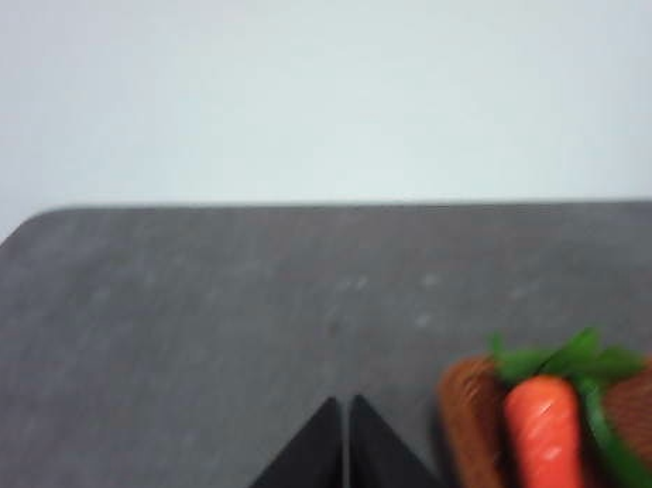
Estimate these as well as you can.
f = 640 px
What's the camera depth reading for the point at column 517, row 9?
[a] 247.1 cm
[b] 71.3 cm
[c] 163.3 cm
[d] 107.9 cm
b

Need depth of the point at column 493, row 133 from the camera.
[a] 116.0 cm
[b] 77.4 cm
b

Would the point at column 369, row 305 be farther from the viewpoint than the point at column 192, row 387?
[a] No
[b] Yes
b

Camera distance of the point at column 428, row 398?
[a] 9.9 cm
[b] 46.4 cm
[c] 21.4 cm
[d] 4.6 cm
b

So how far away from us is the point at column 275, row 322 in this picture?
[a] 29.5 cm
[b] 105.7 cm
[c] 200.2 cm
[d] 55.8 cm
d

The point at column 192, row 387 and the point at column 493, row 133: distance?
[a] 135.0 cm
[b] 81.0 cm
[c] 29.1 cm
[d] 48.6 cm
d

